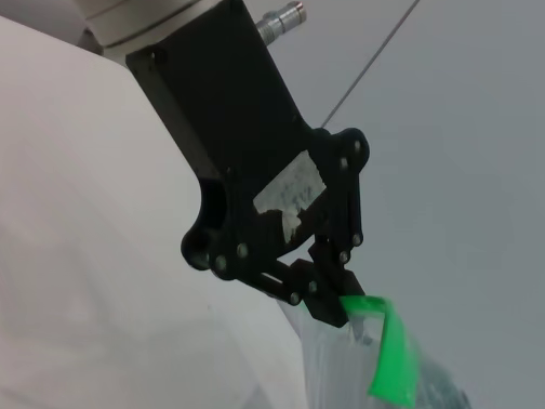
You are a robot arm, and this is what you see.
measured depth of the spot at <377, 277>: 52.2cm
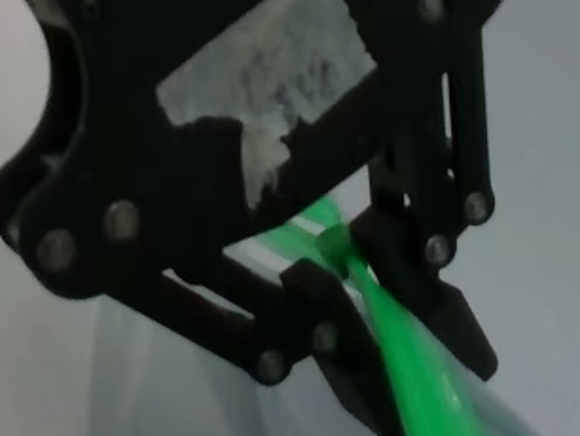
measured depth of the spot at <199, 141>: 15.7cm
